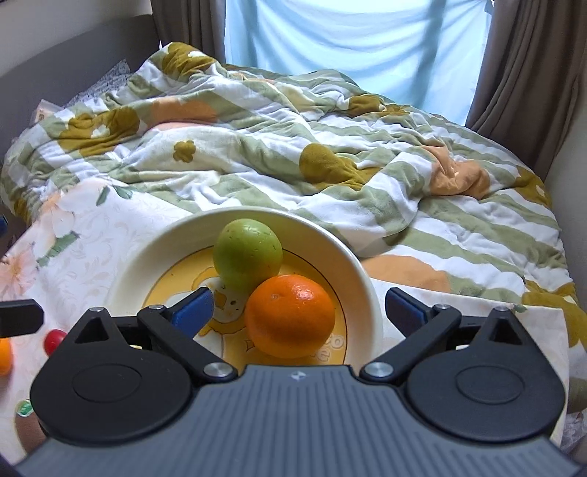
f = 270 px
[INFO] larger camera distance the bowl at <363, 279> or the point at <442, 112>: The point at <442, 112>.
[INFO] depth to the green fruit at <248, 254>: 0.180 m.
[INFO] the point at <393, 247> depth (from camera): 0.477 m.
